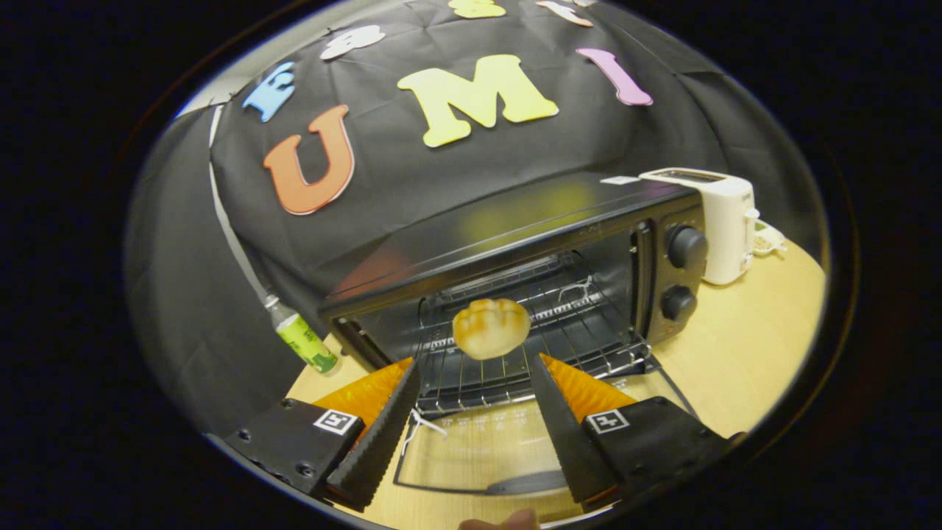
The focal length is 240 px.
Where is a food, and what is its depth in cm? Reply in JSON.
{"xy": [491, 322], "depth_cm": 20.6}
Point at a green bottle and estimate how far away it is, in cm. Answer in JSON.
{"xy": [292, 328], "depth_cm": 31.9}
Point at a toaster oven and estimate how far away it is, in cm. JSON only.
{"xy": [580, 245], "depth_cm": 13.5}
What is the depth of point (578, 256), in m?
0.336
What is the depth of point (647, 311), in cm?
17.6
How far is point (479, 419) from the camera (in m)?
0.219
